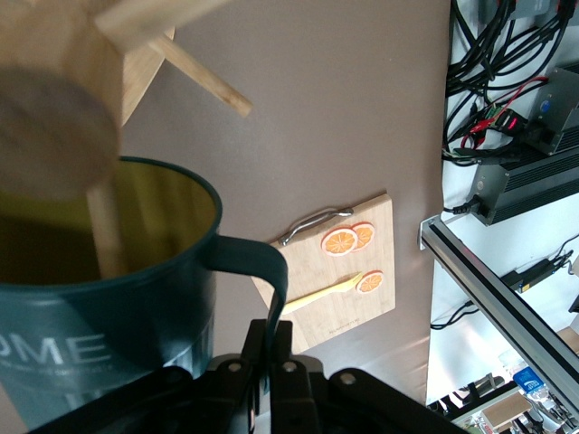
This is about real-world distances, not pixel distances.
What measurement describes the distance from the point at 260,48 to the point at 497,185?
436mm

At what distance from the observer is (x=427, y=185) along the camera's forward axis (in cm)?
55.4

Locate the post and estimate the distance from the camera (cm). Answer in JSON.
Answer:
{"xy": [99, 226], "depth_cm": 11.0}

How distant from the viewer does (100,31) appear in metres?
0.078

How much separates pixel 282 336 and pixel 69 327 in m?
0.078

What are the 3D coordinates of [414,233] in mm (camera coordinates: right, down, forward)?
(219, 23, 626)

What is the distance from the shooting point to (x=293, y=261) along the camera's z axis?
0.535 m

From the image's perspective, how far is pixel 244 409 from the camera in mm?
110

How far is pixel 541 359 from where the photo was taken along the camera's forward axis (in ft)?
1.446

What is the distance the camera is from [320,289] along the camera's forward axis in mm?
609

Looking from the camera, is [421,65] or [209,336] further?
[421,65]

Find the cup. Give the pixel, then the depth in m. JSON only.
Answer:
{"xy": [109, 307], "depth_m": 0.094}

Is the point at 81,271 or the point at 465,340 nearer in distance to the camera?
the point at 81,271

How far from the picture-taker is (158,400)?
0.103 meters

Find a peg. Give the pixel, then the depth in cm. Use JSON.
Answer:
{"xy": [204, 80], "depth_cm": 18.9}

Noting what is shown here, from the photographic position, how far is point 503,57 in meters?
0.437

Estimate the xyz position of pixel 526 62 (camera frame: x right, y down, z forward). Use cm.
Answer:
(31.4, -21.2, 46.7)

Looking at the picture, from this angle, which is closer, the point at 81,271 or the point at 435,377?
the point at 81,271

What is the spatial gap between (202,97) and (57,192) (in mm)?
315

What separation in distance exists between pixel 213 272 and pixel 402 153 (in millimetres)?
423
